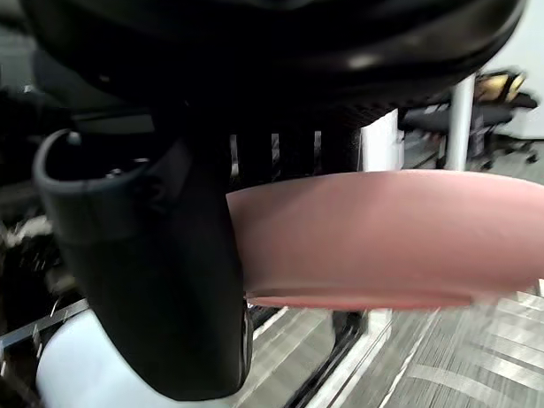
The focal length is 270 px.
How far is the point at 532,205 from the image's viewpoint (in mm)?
72

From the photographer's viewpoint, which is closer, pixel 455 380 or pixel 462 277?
pixel 462 277

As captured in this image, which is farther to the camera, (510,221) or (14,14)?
(14,14)

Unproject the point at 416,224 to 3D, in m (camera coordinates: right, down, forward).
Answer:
(0.040, 0.006, 0.073)

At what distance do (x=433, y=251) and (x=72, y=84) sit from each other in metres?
0.092

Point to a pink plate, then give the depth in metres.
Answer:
(387, 237), 0.074 metres

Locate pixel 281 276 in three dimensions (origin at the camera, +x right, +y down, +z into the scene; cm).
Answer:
(0.3, 2.2, 7.9)

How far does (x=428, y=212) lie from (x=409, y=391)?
2.469 feet

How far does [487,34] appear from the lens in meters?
0.050

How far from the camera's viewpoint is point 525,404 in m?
0.541

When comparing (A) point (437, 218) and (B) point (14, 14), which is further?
(B) point (14, 14)

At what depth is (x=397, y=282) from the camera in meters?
0.076

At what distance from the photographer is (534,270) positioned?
0.225ft

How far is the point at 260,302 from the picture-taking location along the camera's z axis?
0.085 metres

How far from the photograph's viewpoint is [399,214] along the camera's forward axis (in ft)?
0.245

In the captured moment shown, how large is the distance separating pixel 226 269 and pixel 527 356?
958mm

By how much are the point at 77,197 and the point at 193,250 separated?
22 mm

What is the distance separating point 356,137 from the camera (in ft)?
0.298
